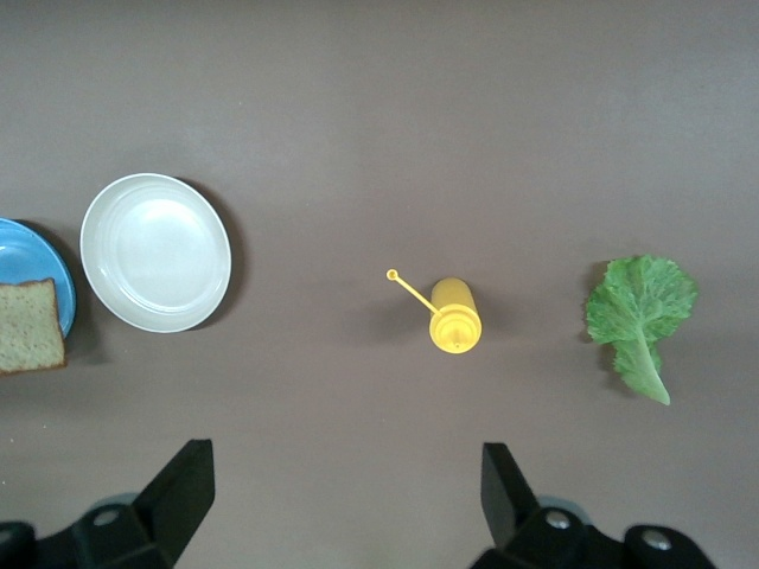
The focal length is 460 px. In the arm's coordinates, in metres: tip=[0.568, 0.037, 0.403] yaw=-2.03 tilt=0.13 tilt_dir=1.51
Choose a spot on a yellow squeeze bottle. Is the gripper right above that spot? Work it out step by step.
Yellow squeeze bottle: pixel (454, 325)
Where the gripper would land: (410, 280)
Offset right in the picture ≈ 0.048 m
Offset up in the picture ≈ -0.018 m
Picture right, in the arm's axes = (cos(yaw), sin(yaw)) = (cos(-2.03), sin(-2.03)) = (-0.443, -0.896)
Picture up, in the arm's axes = (-sin(yaw), cos(yaw)) = (0.896, -0.443)
Move = offset right × picture right + offset up × picture up = 0.048 × (-0.443, -0.896) + (-0.018) × (0.896, -0.443) = (-0.037, -0.035) m
New position = tip + move = (0.568, 0.037) + (-0.037, -0.035) = (0.531, 0.002) m
Length of the move = √((-0.037)² + (-0.035)²) = 0.051 m
Lined up (within 0.02 m)? 0.051 ≥ 0.02, so no
